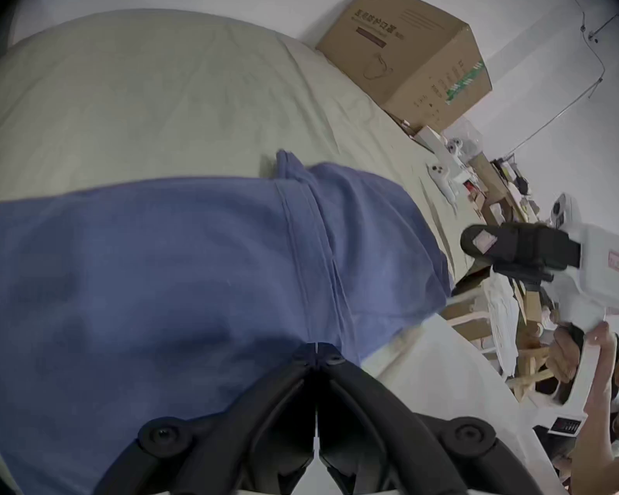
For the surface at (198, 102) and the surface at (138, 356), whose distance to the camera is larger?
The surface at (198, 102)
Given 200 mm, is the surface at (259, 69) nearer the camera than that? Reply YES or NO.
NO
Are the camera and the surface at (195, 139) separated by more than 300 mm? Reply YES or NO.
NO
